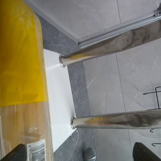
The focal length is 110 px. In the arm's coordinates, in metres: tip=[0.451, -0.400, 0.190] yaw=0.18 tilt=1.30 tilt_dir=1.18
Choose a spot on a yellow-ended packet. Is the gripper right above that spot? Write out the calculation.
Yellow-ended packet: pixel (23, 79)
Going straight down, the gripper lands at: (2, 151)
Gap right in the image ≈ -0.022 m, after correcting for the viewing angle (in raw pixels, the point is right of the landing spot)
Gap up in the image ≈ 0.075 m
Image right, in the arm's axes = (cos(yaw), sin(yaw)) = (cos(0.18), sin(0.18)) = (0.984, 0.179)
Image up, in the arm's axes = (-sin(yaw), cos(yaw)) = (-0.179, 0.984)
Move = gap right × image right + gap up × image up = -0.022 × (0.984, 0.179) + 0.075 × (-0.179, 0.984) = (-0.035, 0.070) m
New position = tip + move = (0.451, -0.400) + (-0.035, 0.070) = (0.416, -0.330) m
Length of the move = √((-0.035)² + 0.070²) = 0.078 m
Lined up (within 0.02 m)? 0.078 ≥ 0.02, so no
